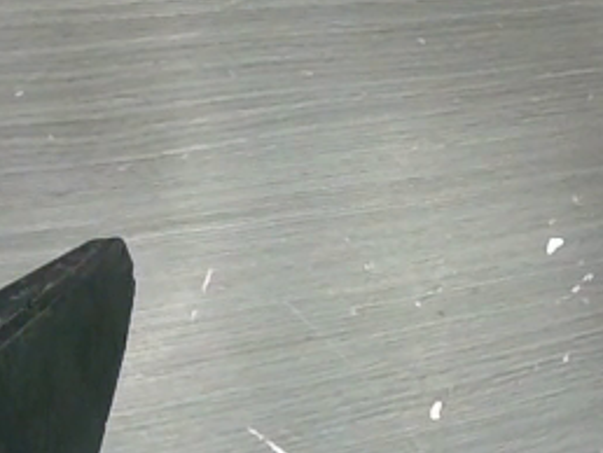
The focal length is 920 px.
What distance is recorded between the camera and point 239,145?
0.429m

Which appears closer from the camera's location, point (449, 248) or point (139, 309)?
point (139, 309)

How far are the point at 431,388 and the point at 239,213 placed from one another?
13.6cm

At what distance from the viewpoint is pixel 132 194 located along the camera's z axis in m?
0.417

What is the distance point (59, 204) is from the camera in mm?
409

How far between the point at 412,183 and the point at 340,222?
42 millimetres

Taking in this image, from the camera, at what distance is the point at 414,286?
0.462 metres

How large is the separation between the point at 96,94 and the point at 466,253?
0.198 metres

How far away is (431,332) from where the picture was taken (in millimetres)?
468

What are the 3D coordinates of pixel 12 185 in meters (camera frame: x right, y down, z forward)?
(-0.122, -0.018, 0.403)

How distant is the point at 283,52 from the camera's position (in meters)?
0.429

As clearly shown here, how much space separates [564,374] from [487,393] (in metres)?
0.048

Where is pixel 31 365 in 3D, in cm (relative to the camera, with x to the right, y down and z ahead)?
(-3.2, 1.6, 11.4)

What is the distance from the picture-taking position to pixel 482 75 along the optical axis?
18.09 inches

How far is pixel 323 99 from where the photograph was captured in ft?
1.434

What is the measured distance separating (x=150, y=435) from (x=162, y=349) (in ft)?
0.131

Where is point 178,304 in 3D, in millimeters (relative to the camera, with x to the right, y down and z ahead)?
(-55, 35, 429)

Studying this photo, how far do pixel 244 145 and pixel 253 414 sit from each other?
0.419 ft

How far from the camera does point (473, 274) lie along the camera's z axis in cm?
47.1
